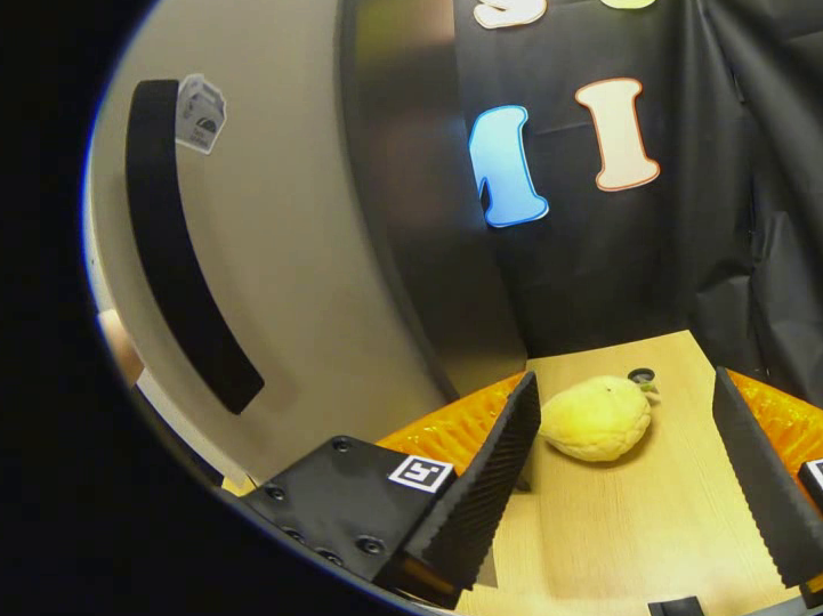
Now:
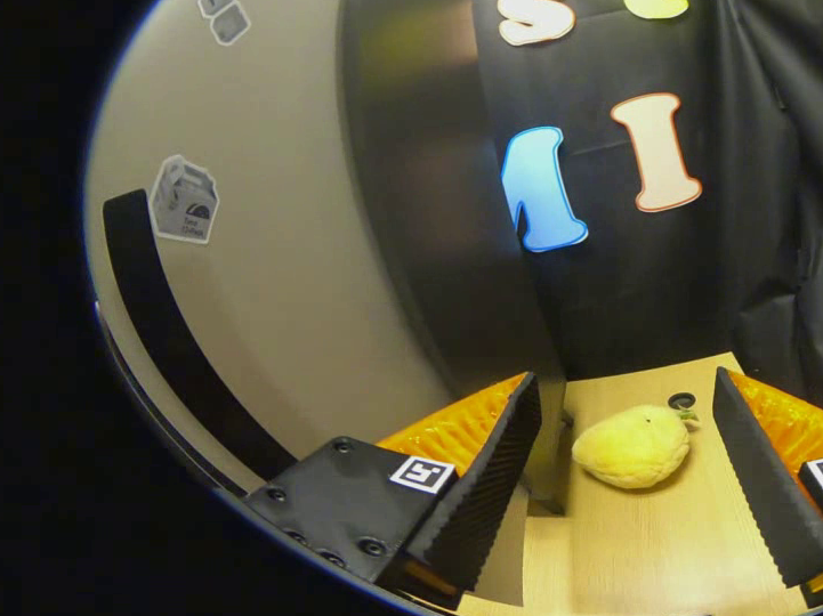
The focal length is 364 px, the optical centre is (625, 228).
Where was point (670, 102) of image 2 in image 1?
[632, 87]
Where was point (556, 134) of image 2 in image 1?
[522, 113]
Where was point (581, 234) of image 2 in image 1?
[542, 210]
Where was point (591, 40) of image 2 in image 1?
[561, 26]
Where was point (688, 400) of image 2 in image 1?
[648, 375]
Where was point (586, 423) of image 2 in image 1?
[548, 395]
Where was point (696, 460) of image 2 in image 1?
[658, 432]
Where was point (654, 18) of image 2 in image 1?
[623, 8]
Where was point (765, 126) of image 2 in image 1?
[723, 112]
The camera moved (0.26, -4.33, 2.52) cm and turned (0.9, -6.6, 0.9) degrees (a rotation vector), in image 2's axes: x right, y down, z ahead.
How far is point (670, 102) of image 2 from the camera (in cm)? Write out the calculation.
Match in image 1: (632, 87)
Lens distortion: too large to triangulate
Depth by eye ≈ 83.4 cm
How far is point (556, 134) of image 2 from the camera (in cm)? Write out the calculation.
Match in image 1: (522, 113)
Lens distortion: too large to triangulate
Depth by eye ≈ 77.1 cm
